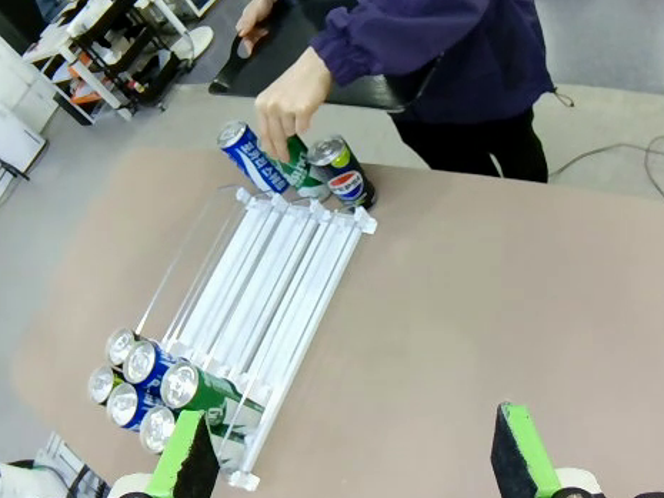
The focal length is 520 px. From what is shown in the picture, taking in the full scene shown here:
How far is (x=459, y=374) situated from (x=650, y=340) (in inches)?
8.28

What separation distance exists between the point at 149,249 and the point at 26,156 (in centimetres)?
344.2

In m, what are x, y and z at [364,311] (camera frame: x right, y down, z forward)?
(0.040, 0.077, 0.632)

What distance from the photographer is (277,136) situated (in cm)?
61.3

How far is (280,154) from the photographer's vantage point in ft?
2.085

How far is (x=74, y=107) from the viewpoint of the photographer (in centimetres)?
317.0

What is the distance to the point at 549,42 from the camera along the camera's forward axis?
1914mm

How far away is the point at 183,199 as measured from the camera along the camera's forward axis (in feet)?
3.021

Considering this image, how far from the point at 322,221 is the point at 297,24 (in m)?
0.364

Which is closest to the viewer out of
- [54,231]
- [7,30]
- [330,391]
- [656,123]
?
[330,391]

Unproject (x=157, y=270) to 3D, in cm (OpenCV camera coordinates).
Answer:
(-29.8, 3.6, 85.7)

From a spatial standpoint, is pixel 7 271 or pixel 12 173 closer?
pixel 7 271

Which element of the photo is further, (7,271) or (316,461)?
(7,271)

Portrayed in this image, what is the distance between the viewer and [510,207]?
0.610 m

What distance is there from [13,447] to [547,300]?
2.728 metres

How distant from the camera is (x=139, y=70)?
3.002 metres

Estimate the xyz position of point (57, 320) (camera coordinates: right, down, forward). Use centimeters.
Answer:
(-55.3, 14.1, 94.2)

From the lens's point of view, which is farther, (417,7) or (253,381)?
(253,381)

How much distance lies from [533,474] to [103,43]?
321.3 centimetres

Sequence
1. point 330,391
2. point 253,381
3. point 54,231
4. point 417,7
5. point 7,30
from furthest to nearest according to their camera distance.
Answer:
point 7,30, point 54,231, point 253,381, point 330,391, point 417,7

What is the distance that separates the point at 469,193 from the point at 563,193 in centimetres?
12.1

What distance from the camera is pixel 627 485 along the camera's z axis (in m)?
0.403

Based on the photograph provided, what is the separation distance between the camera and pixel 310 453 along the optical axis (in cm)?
57.3
